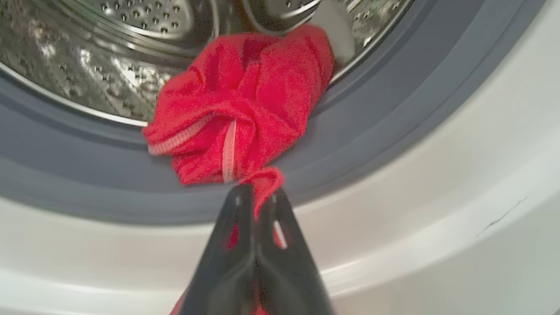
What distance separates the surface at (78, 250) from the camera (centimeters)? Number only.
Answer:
27
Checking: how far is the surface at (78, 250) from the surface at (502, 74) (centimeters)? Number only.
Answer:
27
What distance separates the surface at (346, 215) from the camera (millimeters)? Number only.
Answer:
268
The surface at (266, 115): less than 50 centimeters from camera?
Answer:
Yes
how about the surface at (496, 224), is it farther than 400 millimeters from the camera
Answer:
No
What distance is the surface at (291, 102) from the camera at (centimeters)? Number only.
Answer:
24
